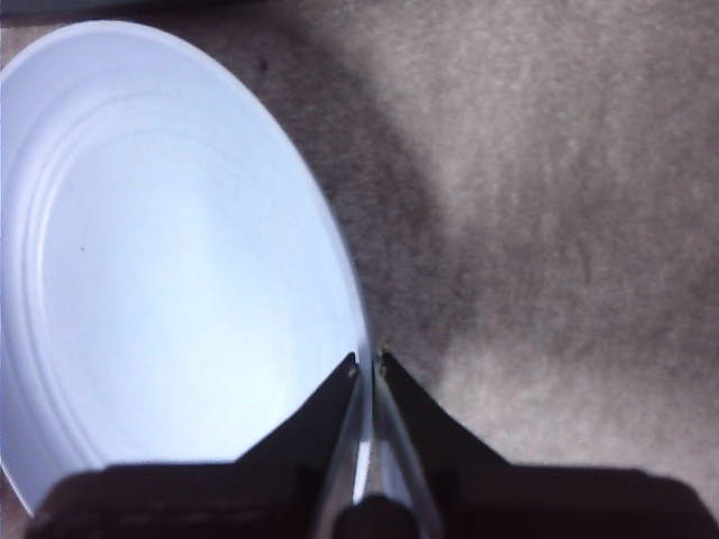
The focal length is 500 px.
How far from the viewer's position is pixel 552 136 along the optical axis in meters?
0.125

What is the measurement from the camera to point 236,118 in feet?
0.496

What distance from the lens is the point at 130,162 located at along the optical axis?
17.8cm

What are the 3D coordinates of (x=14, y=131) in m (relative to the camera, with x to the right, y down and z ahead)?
(-0.131, -0.050, 0.187)

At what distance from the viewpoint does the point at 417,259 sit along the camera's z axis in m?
0.146

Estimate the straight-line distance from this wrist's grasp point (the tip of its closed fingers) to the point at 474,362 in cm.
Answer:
3.5

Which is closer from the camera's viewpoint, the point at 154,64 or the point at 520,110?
the point at 520,110

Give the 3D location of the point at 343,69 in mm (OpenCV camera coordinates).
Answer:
(-7, -59, 149)

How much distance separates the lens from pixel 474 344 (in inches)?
5.58

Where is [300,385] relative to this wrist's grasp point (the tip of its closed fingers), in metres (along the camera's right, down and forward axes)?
(-0.022, 0.008, 0.037)

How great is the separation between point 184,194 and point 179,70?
40mm

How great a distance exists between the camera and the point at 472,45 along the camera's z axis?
5.16 inches

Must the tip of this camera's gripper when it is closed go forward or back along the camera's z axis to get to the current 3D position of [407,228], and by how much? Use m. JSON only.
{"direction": "forward", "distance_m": 0.023}

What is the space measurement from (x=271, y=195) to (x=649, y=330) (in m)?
0.108

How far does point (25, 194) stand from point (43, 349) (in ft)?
0.213

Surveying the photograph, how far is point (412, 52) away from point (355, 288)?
0.066m

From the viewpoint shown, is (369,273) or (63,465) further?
(63,465)

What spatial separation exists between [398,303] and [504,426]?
0.148 feet

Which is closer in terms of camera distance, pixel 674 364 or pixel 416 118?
pixel 674 364

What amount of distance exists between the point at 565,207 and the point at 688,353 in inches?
1.72

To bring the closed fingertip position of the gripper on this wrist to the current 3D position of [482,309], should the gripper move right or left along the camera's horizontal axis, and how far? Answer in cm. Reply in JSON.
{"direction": "right", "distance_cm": 3.0}

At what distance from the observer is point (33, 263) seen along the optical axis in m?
0.210

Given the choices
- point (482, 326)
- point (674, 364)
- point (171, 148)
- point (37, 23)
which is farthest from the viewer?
point (37, 23)

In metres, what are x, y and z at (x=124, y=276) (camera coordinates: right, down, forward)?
(-0.092, 0.003, 0.191)

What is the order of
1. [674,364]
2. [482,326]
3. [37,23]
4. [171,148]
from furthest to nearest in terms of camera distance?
[37,23] > [171,148] > [482,326] > [674,364]

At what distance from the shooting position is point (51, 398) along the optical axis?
214 millimetres

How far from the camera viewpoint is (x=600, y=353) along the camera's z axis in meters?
0.127
